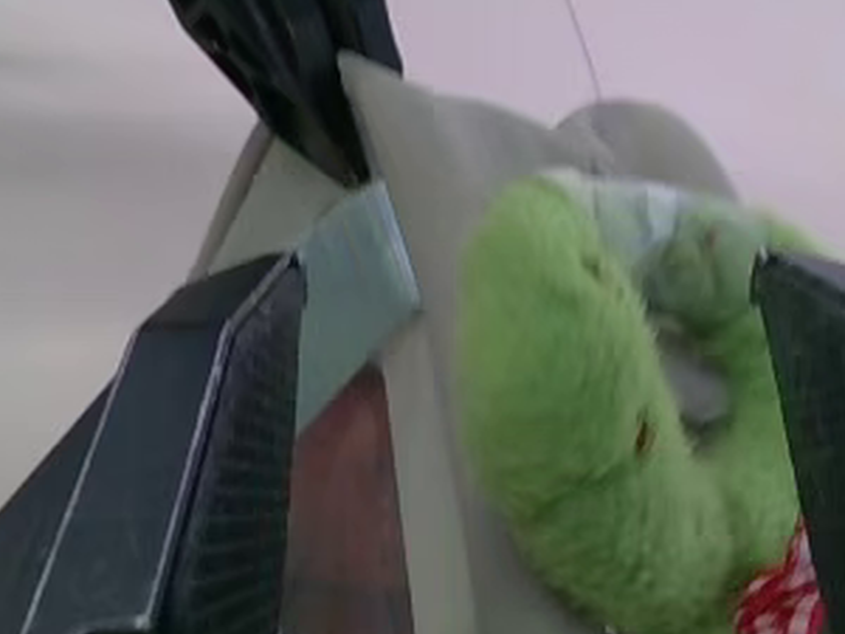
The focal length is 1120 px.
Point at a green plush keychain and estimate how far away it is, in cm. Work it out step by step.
Position in the image: (637, 471)
Opposite edges: (619, 629), (638, 185)
Size in pixels = sqrt((638 - 619)**2 + (629 - 185)**2) = 444 px
True size ~ 5.3 cm
Distance from the camera = focal length * true size / size in pixels = 1120 * 5.3 / 444 = 13.4 cm
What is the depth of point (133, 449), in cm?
6.8
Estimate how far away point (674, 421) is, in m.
0.127
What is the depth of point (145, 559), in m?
0.061
